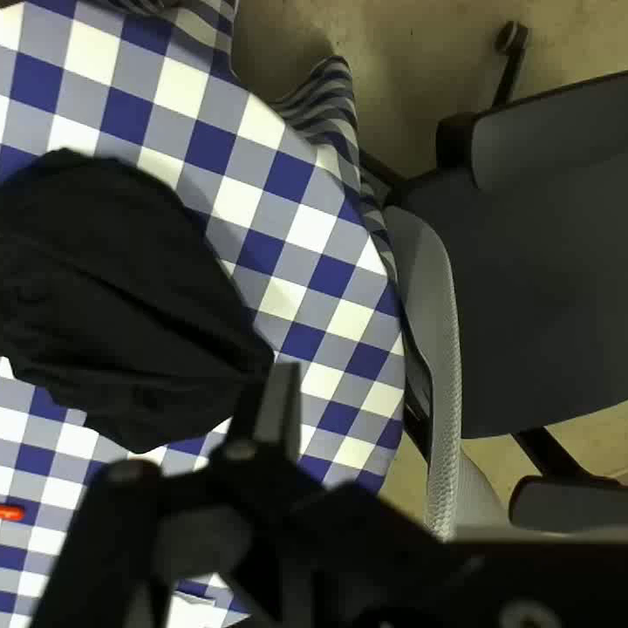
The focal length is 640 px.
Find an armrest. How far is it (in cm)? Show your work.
Position in the image: (567, 127)
Edges: (544, 93), (564, 168)
Size in the image = sqrt((564 - 544)^2 + (168 - 93)^2) = 78 px
Physical size: about 10.2 cm
Distance from the camera = focal length * physical size / size in the image = 640 * 10.2 / 78 = 83.7 cm
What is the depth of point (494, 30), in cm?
130.0
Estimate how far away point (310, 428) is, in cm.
77.5
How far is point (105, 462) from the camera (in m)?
0.776
